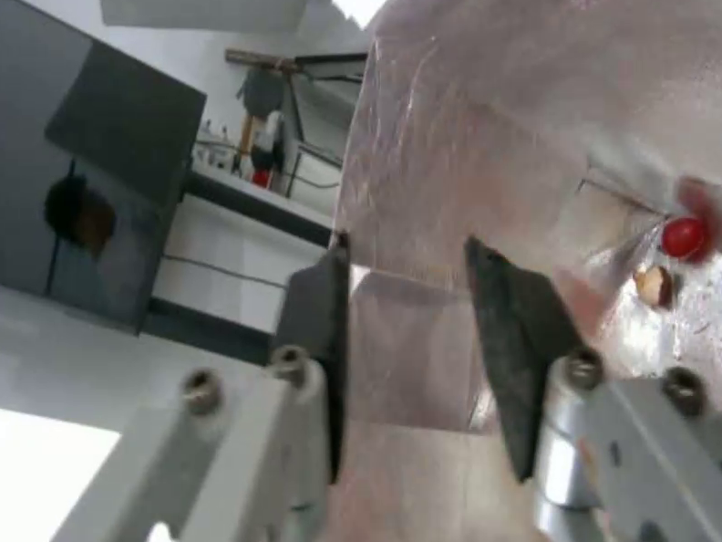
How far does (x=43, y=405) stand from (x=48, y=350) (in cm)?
9.0

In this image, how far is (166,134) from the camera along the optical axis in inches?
45.37

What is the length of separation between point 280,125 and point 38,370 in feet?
5.078

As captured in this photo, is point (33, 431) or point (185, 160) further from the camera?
point (185, 160)

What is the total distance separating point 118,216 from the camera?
88.0cm

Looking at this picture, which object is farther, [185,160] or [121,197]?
[185,160]

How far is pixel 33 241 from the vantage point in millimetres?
745

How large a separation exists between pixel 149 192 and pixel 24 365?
0.351 m

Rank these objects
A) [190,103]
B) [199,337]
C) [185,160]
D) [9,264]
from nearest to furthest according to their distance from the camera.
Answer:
[9,264] < [199,337] < [185,160] < [190,103]

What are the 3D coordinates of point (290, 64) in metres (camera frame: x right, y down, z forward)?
(-0.399, -0.880, 2.529)

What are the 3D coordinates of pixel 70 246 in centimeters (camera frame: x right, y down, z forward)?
(-50.4, -3.2, 77.7)

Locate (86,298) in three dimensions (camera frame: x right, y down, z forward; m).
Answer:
(-0.447, 0.034, 0.729)

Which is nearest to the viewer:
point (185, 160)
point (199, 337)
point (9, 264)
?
point (9, 264)

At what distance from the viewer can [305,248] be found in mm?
1442

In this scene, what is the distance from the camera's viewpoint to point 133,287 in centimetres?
79.3

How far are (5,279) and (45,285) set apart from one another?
4.9 centimetres

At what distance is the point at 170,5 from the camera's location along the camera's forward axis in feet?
4.703

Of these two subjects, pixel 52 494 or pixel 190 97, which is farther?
pixel 190 97

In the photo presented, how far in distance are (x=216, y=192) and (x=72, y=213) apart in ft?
1.588

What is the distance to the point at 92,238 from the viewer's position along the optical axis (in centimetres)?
81.4

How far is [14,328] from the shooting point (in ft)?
2.563

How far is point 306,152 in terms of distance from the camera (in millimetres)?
2005

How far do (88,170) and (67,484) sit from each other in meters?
0.459
